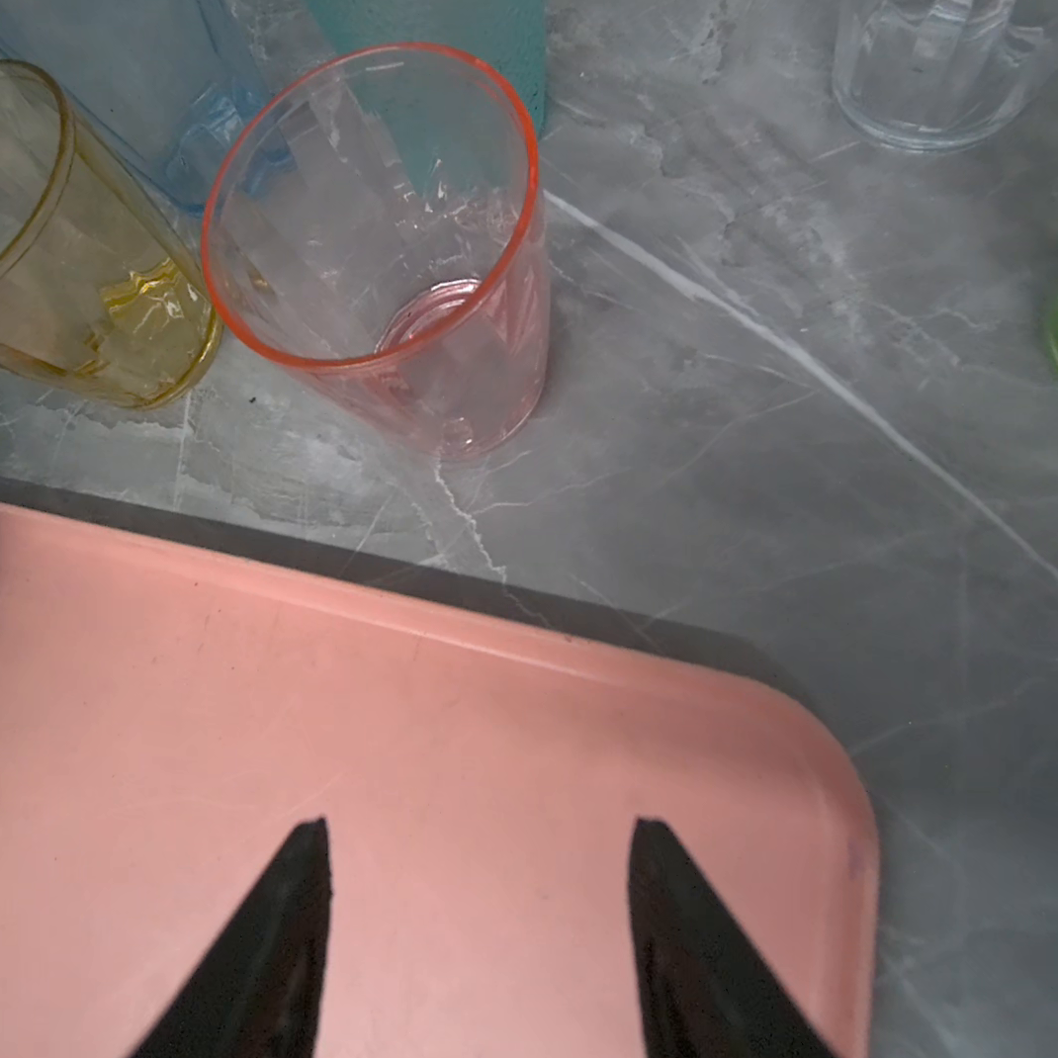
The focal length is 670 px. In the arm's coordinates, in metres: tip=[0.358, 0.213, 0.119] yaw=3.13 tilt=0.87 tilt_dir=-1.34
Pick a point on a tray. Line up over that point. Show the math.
Tray: pixel (188, 699)
Where the gripper would land: (561, 801)
Offset right in the image ≈ -0.124 m
Offset up in the image ≈ 0.028 m
Image right, in the arm's axes = (cos(yaw), sin(yaw)) = (cos(3.13), sin(3.13)) = (-1.000, 0.012)
Image up, in the arm's axes = (-sin(yaw), cos(yaw)) = (-0.012, -1.000)
Move = offset right · image right + offset up · image up = -0.124 · (-1.000, 0.012) + 0.028 · (-0.012, -1.000) = (0.124, -0.029) m
Goal = tip + move = (0.358, 0.213) + (0.124, -0.029) = (0.482, 0.184) m
Length of the move = √(0.124² + (-0.029)²) = 0.127 m
Lined up before moving (within 0.02 m)? 0.127 ≥ 0.02, so no
